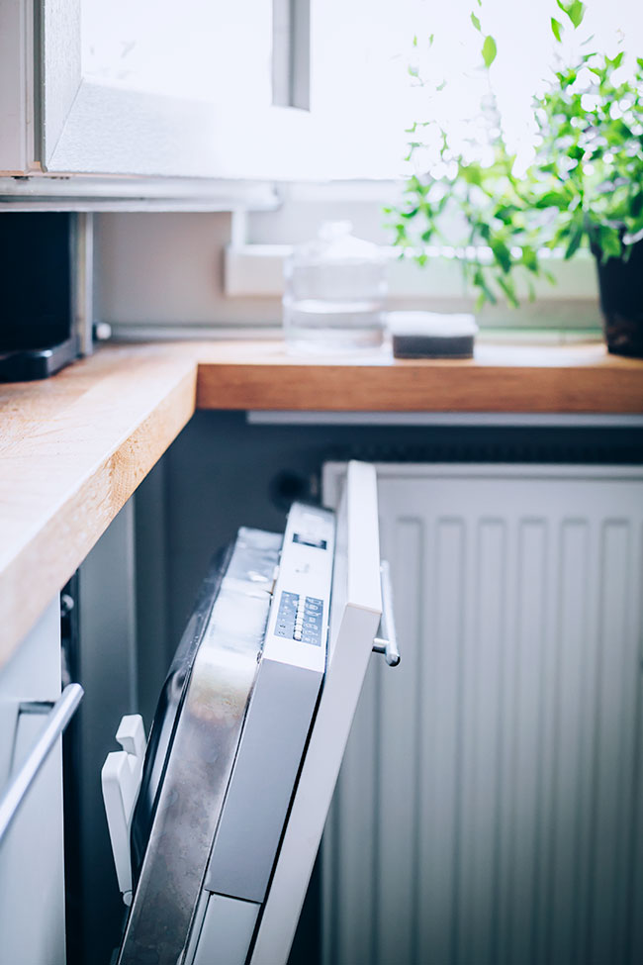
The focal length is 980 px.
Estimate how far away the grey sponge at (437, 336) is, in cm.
100.5
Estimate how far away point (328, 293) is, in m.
1.132
